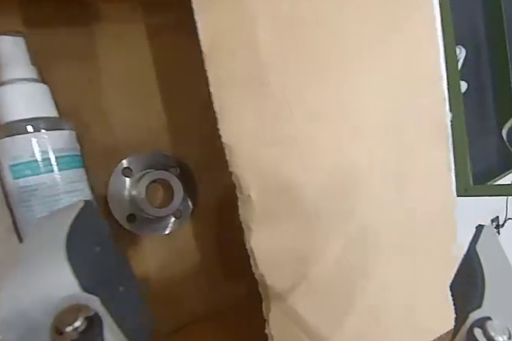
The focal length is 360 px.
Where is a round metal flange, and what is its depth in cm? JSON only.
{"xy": [144, 211], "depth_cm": 22.9}
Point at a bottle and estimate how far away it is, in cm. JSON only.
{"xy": [37, 148], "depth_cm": 17.7}
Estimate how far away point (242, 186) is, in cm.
15.5
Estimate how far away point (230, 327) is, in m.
0.25
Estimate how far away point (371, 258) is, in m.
0.18
